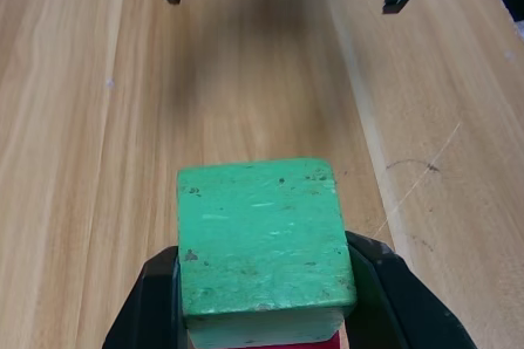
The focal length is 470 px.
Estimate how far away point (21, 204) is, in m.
0.244
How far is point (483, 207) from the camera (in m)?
0.198
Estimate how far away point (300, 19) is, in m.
0.282
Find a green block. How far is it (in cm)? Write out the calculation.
Location: (263, 246)
Edge pixels: (180, 259), (347, 247)
Span in the image = √((347 − 180)² + (259 − 247)²) = 167 px
Actual span ≈ 3.9 cm
Distance = focal length × actual span / span in the image = 470 × 3.9 / 167 = 11.0 cm
